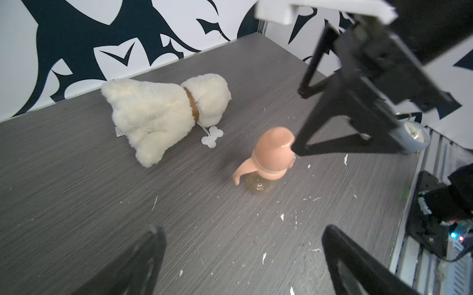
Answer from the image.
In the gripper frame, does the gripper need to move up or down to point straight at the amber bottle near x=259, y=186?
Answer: down
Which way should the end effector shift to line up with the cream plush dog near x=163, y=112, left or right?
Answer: left
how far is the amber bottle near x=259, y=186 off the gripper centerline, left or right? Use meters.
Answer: 0.038 m to the right
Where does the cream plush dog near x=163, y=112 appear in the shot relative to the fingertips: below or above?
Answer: above
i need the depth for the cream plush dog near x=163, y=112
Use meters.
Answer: 0.295 m
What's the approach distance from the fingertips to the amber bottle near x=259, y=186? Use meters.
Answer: 0.204 m
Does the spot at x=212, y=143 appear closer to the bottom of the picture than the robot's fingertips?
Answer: no
